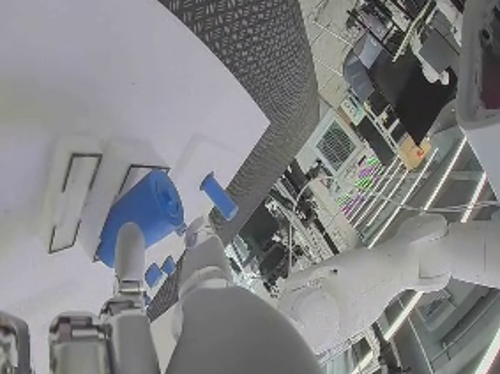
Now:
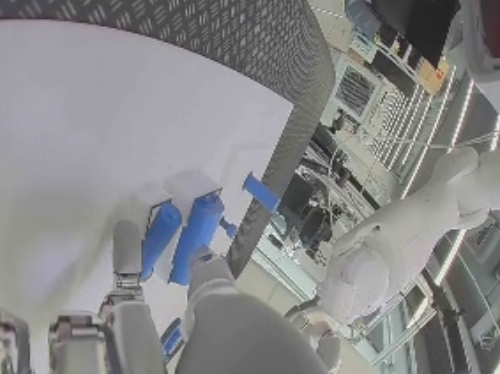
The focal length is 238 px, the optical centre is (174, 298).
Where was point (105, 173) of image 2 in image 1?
[24, 97]
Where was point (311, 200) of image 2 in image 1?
[275, 235]
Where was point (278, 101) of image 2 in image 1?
[256, 111]
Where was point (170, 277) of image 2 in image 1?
[96, 254]
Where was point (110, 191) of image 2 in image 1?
[29, 122]
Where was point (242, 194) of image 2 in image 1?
[200, 195]
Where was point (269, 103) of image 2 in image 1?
[246, 109]
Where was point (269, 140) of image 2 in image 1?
[238, 148]
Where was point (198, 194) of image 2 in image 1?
[135, 162]
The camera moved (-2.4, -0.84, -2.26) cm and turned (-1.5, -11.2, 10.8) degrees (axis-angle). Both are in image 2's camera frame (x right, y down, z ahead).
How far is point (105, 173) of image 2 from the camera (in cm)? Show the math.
Match in image 1: (24, 97)
Lens distortion: too large to triangulate
Estimated depth ~ 10.4 cm
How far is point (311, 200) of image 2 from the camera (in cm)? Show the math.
Match in image 1: (275, 235)
Lens distortion: too large to triangulate
Estimated depth ~ 154.2 cm
